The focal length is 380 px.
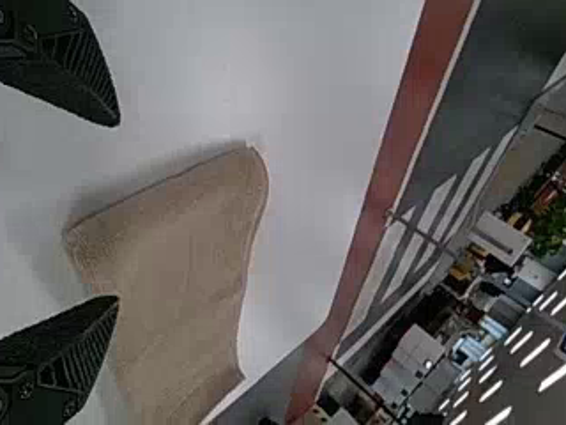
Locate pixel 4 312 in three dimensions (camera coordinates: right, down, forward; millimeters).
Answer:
(-201, 72, 266)

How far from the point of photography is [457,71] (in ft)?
9.833

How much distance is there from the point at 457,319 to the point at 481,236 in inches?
106.11

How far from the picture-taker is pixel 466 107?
11.756 ft

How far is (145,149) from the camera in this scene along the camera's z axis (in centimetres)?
27.7

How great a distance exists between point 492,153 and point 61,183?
6.062m

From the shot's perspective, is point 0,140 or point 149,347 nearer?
point 0,140

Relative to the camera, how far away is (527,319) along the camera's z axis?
947.9 cm

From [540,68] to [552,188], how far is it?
5920 millimetres

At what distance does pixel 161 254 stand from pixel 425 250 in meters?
6.017

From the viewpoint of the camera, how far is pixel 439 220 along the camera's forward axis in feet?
17.649

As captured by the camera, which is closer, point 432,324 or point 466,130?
point 466,130

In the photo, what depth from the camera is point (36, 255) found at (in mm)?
259

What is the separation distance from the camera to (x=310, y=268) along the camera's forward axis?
2.072 ft

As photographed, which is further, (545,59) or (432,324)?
(432,324)

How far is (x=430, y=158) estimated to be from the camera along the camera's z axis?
12.004 feet

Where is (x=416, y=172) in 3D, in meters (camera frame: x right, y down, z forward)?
(1.238, -0.372, 3.620)
